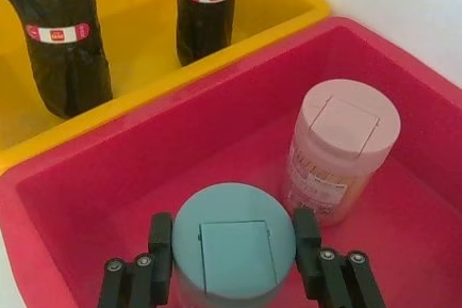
Question: Could you tell me whether the blue-lid jar at column 233, row 245 would fit into a gap 0.022 m wide?
Answer: No

Question: What's the range from the camera to the blue-lid jar at column 233, row 245?
Answer: Approximately 0.154 m

